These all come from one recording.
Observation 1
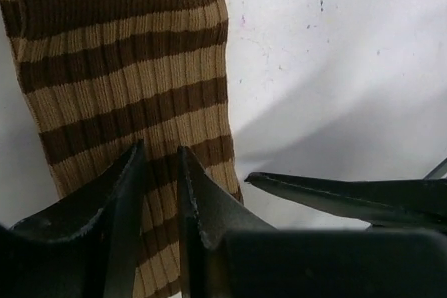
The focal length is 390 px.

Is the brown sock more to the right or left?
Left
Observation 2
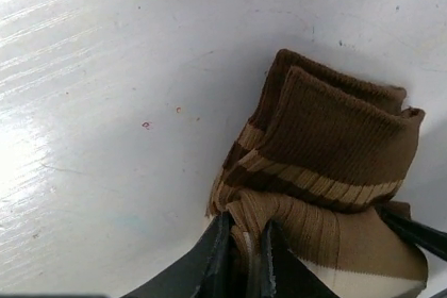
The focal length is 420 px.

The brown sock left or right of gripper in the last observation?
Right
